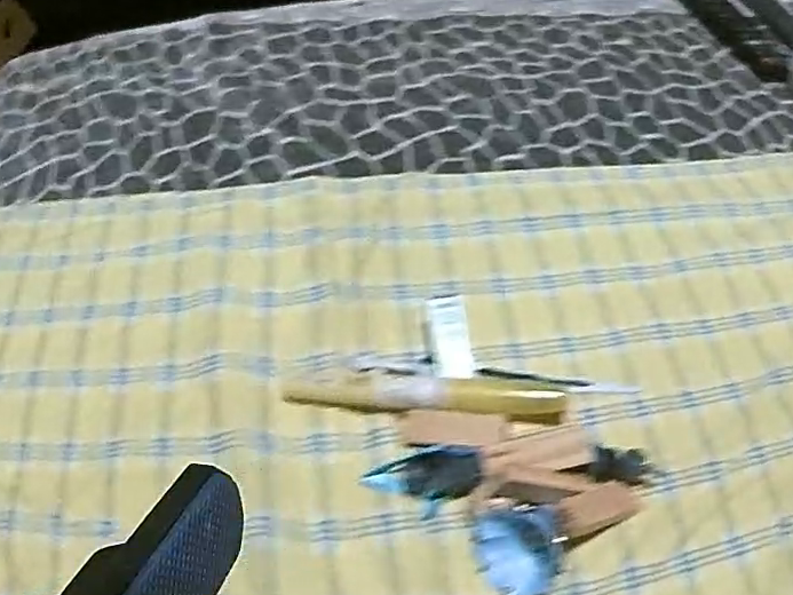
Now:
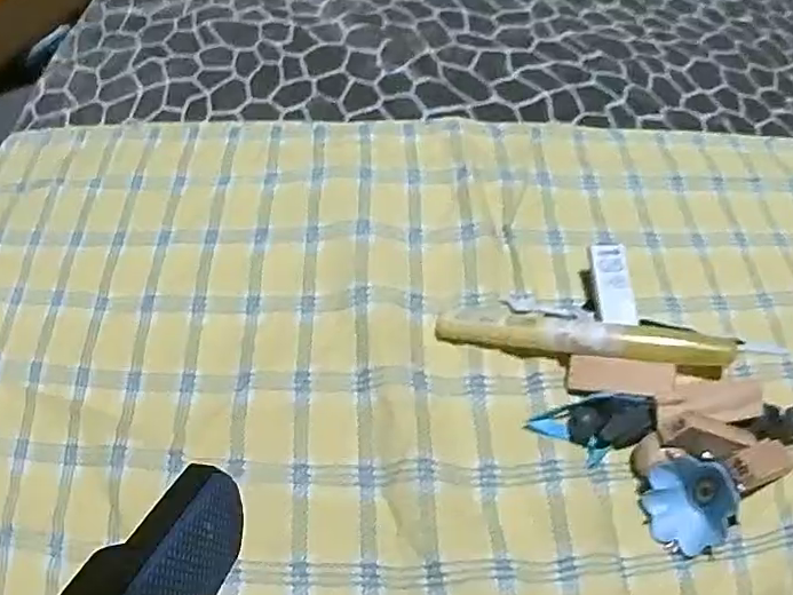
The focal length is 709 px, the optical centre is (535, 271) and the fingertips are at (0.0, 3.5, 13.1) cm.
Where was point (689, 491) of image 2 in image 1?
[520, 539]
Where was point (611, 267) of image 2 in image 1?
[450, 318]
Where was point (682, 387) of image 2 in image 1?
[513, 436]
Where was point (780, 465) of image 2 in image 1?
[618, 509]
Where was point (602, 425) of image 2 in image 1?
[429, 478]
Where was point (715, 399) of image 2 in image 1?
[539, 449]
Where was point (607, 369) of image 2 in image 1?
[439, 422]
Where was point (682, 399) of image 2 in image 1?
[507, 450]
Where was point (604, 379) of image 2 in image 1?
[437, 432]
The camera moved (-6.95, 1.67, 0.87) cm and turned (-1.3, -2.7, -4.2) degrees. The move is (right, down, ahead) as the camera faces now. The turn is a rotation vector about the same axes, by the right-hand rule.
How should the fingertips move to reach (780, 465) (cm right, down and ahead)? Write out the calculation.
Same point in image 1: (618, 509)
Lens distortion: too large to triangulate
Estimated depth ≈ 31.4 cm
Right of the camera ≈ 11.7 cm
Down from the camera ≈ 9.2 cm
Offset = (right, down, depth) - fingertips = (11.7, 9.2, 31.4) - (0.0, 3.5, 13.1) = (11.7, 5.7, 18.3) cm
Between the fingers? no
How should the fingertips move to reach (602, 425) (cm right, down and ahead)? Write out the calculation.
Same point in image 1: (429, 478)
Lens distortion: small
With the camera's turn undone = (429, 478) rotated by (1.3, 2.7, 4.2) degrees = (449, 452)
Disparity in x = 449 - 602 = -153 px
Pixels from centre = 449 - 535 = -86 px
Depth = (focal length * move right - pixels from centre * move ahead) / disparity = (709 * (-6.95) - (-86) * 0.87) / (-153) = (-4927.55 - (-74.82)) / (-153) = -4852.73 / (-153) = 31.7 cm
Right of the camera = (x - centre x) * depth / focal length = (602 - 535) * 31.7 / 709 = 3.0 cm
Down from the camera = (y - centre y) * depth / focal length = (425 - 271) * 31.7 / 709 = 6.9 cm
Offset = (right, down, depth) - fingertips = (3.0, 6.9, 31.7) - (0.0, 3.5, 13.1) = (3.0, 3.4, 18.6) cm
Between the fingers? no
